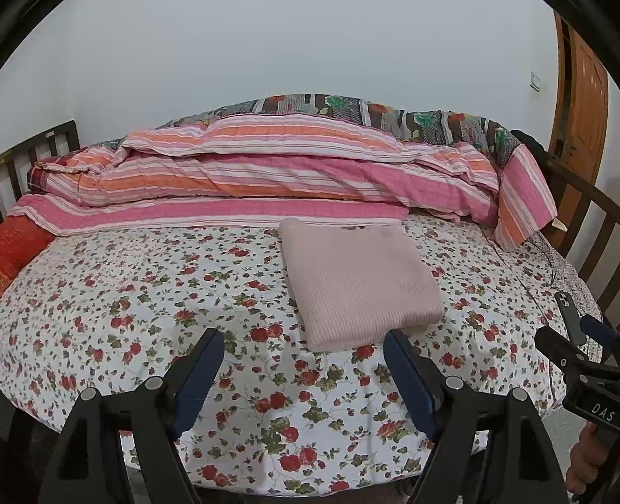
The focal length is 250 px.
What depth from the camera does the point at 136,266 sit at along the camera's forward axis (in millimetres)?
393

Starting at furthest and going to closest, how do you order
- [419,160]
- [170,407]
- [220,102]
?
[220,102]
[419,160]
[170,407]

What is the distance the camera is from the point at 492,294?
0.380m

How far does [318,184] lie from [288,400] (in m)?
0.477

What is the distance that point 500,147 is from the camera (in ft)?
1.804

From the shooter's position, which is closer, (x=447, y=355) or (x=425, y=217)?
(x=447, y=355)

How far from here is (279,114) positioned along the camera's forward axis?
1.923 ft

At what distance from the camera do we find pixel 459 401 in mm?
61

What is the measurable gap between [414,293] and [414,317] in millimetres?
38

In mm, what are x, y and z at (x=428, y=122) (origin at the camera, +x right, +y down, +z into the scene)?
(369, -406, 644)

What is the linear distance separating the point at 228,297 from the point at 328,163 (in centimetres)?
38.3

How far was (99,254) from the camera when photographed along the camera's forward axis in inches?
16.16

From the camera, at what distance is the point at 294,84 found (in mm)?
664

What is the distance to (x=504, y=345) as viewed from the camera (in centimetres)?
28.6

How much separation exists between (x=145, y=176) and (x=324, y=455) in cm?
69.2

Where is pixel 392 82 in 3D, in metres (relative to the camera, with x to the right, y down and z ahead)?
(0.263, -0.543, 0.638)

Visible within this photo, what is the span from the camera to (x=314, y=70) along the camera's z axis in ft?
2.101

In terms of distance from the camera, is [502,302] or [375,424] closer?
[375,424]

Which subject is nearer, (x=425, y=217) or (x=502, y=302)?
(x=502, y=302)

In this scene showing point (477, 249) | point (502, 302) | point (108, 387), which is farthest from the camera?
point (477, 249)

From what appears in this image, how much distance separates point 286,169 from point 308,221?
0.134 meters

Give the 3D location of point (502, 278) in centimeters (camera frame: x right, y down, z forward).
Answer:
(42.7, 5.1, 43.4)

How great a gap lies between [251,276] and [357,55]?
73.5 cm
